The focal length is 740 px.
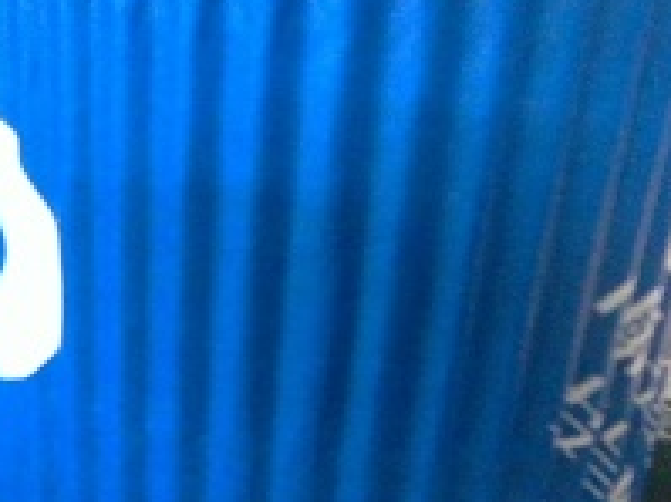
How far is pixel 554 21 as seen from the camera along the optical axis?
0.05 m

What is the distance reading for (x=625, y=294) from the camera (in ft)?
0.19

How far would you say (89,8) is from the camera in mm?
46

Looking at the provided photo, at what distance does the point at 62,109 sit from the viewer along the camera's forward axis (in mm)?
48

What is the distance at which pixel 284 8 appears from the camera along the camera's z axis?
1.78 inches

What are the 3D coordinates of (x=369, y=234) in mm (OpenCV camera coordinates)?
(2, -1, 49)

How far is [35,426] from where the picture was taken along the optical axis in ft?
0.18

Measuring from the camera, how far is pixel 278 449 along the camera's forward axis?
52 mm

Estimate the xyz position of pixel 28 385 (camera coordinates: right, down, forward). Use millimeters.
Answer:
(-24, 11, 55)

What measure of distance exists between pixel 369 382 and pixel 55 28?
3.2cm

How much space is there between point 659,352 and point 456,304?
21 mm

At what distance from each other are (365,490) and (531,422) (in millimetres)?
13

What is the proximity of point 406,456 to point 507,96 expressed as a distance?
0.083 feet

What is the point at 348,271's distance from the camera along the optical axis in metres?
0.05

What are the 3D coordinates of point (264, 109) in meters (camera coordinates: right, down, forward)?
(-0.005, -0.009, 0.047)

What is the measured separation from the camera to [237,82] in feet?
0.15

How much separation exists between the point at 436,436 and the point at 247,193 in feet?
0.07

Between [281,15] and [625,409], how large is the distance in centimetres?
4.1
